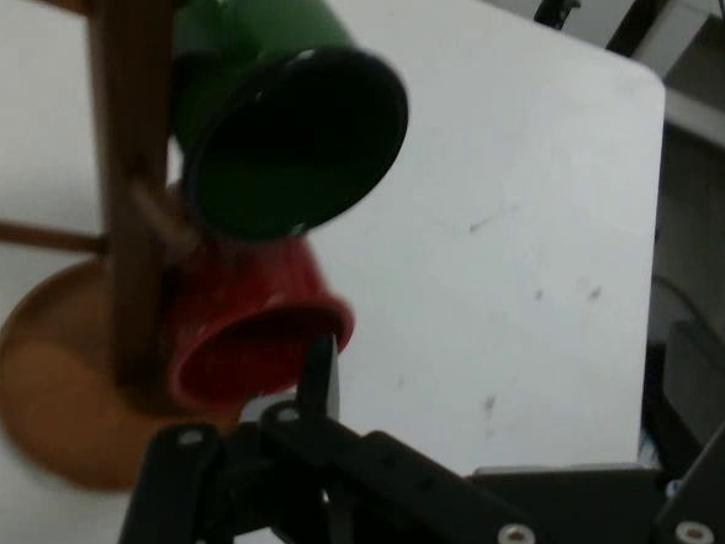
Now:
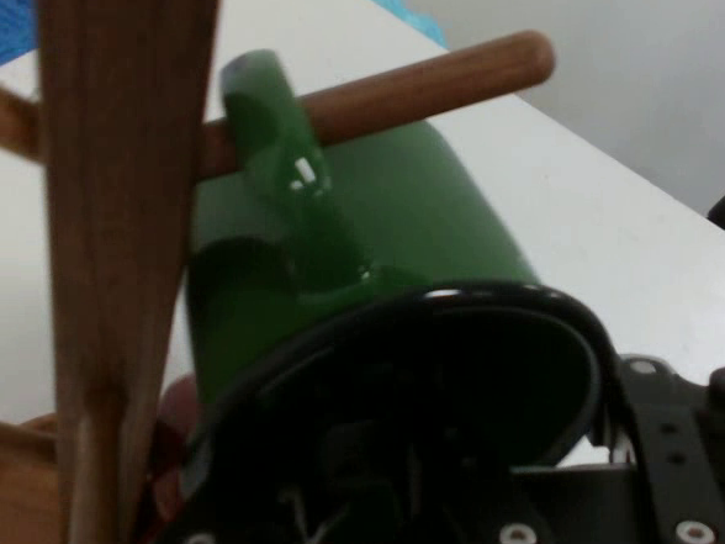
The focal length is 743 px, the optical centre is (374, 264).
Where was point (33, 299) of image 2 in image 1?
[15, 197]
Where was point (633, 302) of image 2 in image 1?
[478, 100]
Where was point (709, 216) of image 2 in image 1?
[536, 18]
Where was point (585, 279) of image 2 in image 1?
[438, 90]
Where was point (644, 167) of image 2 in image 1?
out of view
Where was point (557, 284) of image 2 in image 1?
[418, 99]
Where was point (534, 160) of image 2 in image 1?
[378, 4]
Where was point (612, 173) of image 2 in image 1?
[443, 1]
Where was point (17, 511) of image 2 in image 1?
[68, 334]
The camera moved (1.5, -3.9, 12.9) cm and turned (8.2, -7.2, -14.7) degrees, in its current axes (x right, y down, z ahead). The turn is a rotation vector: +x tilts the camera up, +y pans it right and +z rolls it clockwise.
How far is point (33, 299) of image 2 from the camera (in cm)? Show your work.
Match in image 1: (15, 197)
Lens distortion: small
With the camera's turn undone = (15, 197) rotated by (-8.2, 7.2, 14.7) degrees = (140, 231)
Shift in x = 140 − 33 = 107 px
Pixels from centre = 140 − 374 = -234 px
Depth = (focal length × move right − pixels from centre × move ahead) / shift = (743 × 1.5 − (-234) × 12.9) / 107 = (1114.5 − (-3018.6)) / 107 = 4133.1 / 107 = 38.6 cm
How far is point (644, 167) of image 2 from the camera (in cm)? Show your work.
Match in image 1: out of view, so can't triangulate
Depth by eye ≈ 106.7 cm
